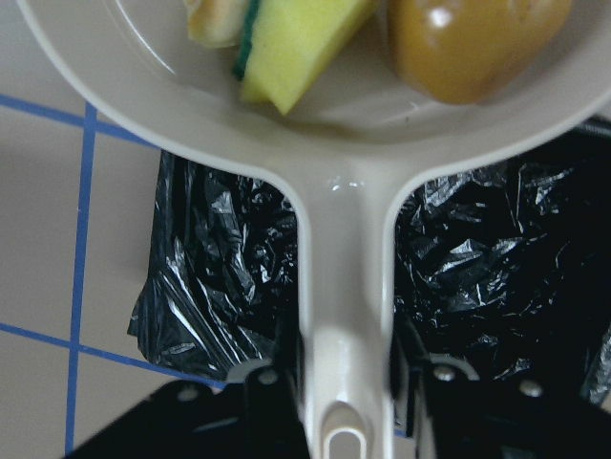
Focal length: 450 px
What's the z-distance of the surface at column 217, row 264 from the camera?
About 0.315 metres from the camera.
Is the surface at column 279, row 403 or is the surface at column 80, row 100 the farther one from the camera?
That's the surface at column 80, row 100.
From this vantage point, how far off is the surface at column 420, row 277?
Around 0.309 metres.
Checking: how far is the surface at column 38, row 185 from my camera right now?
Around 0.380 metres.
What is the depth value of the surface at column 4, row 22?
It's about 0.333 metres away.
Checking: how far is the surface at column 380, row 139 from my camera right now?
Approximately 0.170 metres.
